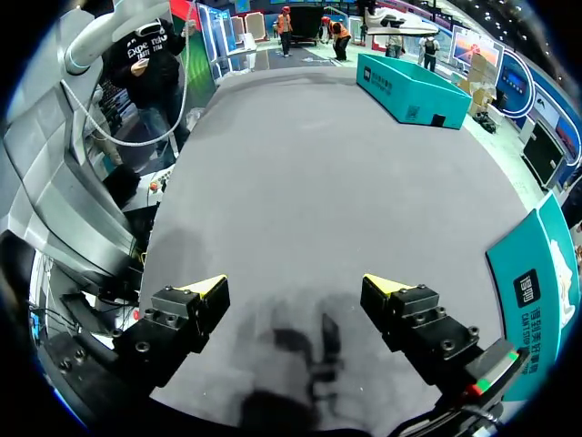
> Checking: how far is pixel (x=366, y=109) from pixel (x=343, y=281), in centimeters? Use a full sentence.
The segment joining pixel (x=366, y=109) and pixel (x=343, y=281) has a length of 49.6 centimeters.
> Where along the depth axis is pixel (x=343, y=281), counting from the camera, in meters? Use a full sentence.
Looking through the camera, pixel (x=343, y=281) is about 0.231 meters away.
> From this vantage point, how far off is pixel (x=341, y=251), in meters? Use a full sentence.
From the viewpoint of this photo, pixel (x=341, y=251) is 0.256 meters away.
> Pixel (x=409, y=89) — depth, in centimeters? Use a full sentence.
The estimated depth of pixel (x=409, y=89) from the camera is 36.2 centimeters.
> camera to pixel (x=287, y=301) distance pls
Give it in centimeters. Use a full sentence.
The distance between the lens and pixel (x=287, y=301) is 22.0 centimeters.
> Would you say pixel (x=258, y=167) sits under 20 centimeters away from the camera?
No.
